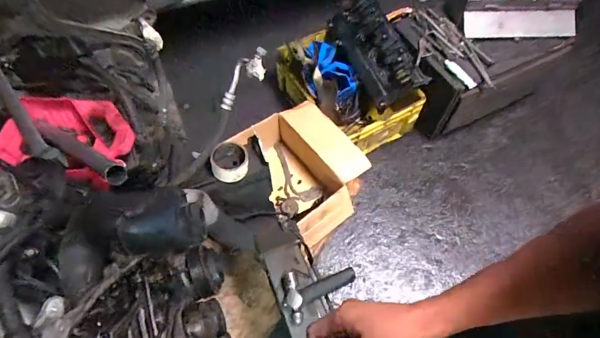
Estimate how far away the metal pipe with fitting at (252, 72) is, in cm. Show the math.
Edges: (256, 48), (231, 110)
Actual size: about 13.9 cm
Apparent size = sqrt((256 - 231)^2 + (110 - 48)^2) = 67 px
Focal length: about 360 px
Distance = focal length * actual size / apparent size = 360 * 13.9 / 67 = 74.7 cm
